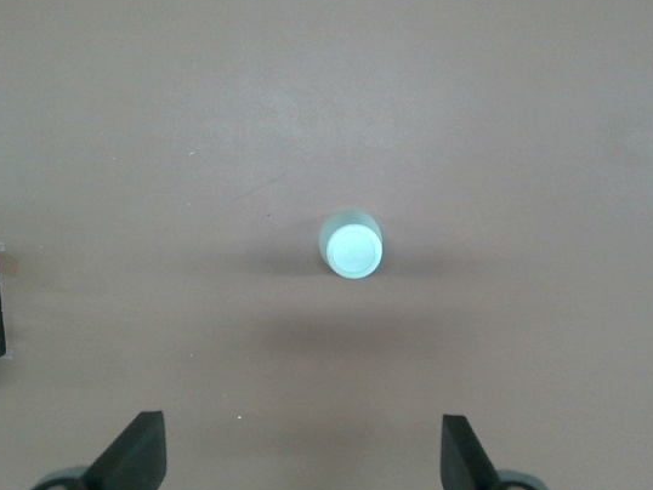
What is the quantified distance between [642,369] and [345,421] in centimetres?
38.3

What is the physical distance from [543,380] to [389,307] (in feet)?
0.72

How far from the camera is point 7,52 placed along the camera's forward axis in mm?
525

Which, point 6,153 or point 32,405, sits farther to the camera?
point 32,405

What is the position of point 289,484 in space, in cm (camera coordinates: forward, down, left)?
(59.6, 30.8, 4.8)

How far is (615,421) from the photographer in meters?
0.59

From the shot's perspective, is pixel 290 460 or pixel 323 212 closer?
pixel 323 212

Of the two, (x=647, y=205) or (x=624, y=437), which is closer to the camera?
(x=647, y=205)

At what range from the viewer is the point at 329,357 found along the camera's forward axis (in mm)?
573

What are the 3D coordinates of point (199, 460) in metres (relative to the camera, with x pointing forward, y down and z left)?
(0.591, 0.273, 0.161)

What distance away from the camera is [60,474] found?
1.941 feet

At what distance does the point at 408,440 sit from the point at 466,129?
391 mm

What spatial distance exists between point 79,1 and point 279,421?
53.3 centimetres

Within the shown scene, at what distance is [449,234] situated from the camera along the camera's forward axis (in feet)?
1.82

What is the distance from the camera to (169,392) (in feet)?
1.90

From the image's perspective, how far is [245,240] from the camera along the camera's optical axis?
0.55m

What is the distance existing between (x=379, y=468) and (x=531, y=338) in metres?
0.25

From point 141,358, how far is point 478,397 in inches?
16.56

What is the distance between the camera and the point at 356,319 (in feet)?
1.86

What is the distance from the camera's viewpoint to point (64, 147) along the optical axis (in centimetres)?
53.9

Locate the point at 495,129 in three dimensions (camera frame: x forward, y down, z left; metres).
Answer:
(0.538, -0.134, -0.195)
